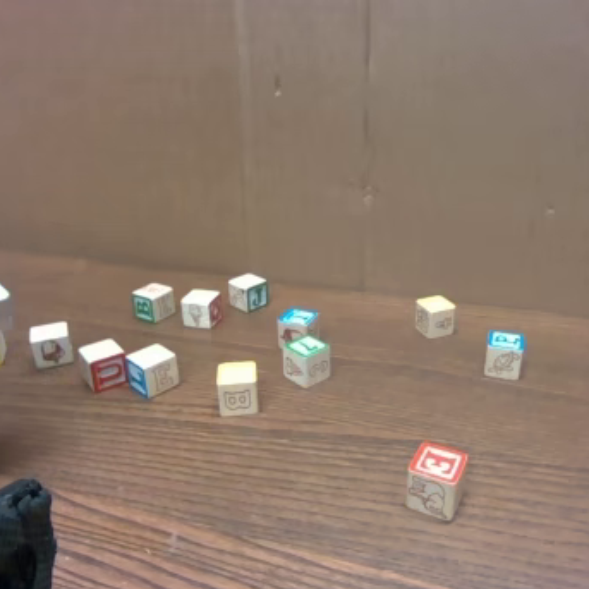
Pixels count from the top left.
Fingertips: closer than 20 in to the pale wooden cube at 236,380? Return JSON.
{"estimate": true}
